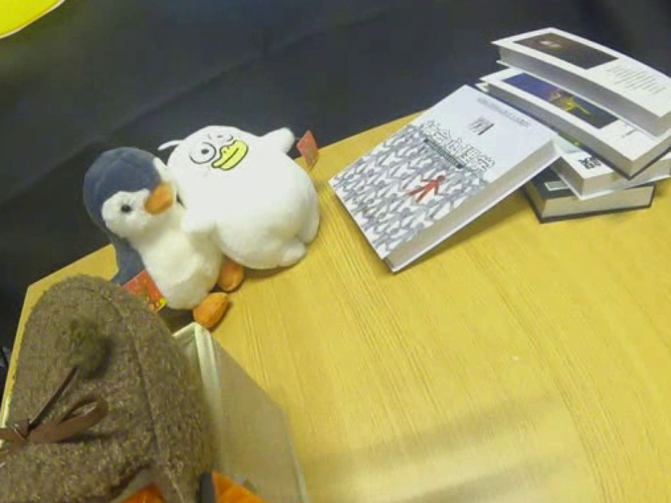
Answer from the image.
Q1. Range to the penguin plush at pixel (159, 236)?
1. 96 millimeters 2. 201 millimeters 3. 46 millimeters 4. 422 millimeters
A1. 4. 422 millimeters

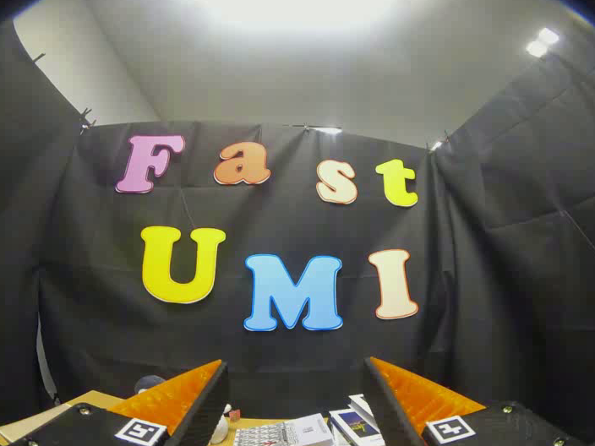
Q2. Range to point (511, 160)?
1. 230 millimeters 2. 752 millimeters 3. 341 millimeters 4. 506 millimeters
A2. 2. 752 millimeters

